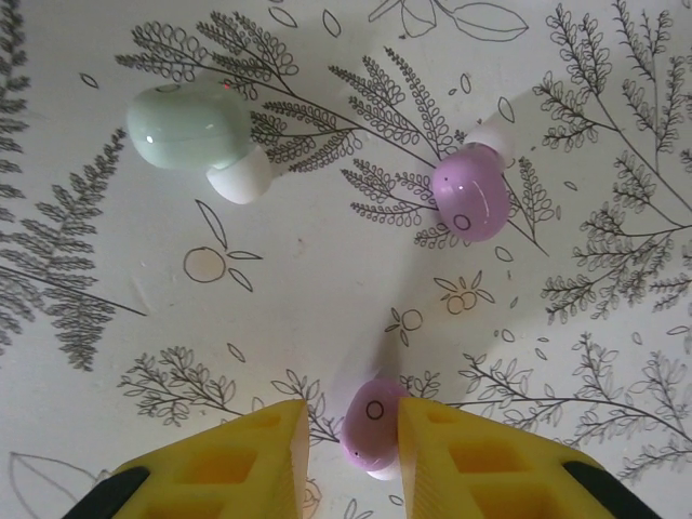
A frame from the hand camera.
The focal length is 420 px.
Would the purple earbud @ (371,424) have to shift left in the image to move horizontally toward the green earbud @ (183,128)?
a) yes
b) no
a
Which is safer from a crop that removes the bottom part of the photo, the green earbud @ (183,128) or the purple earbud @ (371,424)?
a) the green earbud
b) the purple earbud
a
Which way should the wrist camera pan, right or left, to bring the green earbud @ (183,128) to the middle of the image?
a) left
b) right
a
